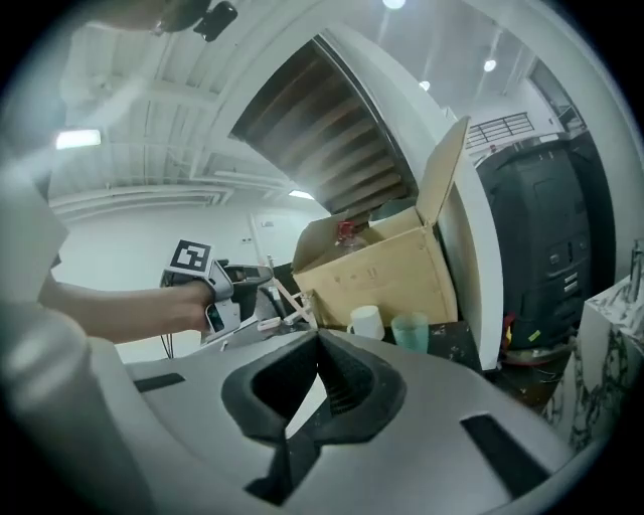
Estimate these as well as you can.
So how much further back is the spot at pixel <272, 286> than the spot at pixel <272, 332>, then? 1.6 feet.
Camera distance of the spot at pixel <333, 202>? 7.9 feet.
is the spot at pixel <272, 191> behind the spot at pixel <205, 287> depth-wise Yes.
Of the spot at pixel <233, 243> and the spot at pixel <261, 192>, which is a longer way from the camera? The spot at pixel <261, 192>.
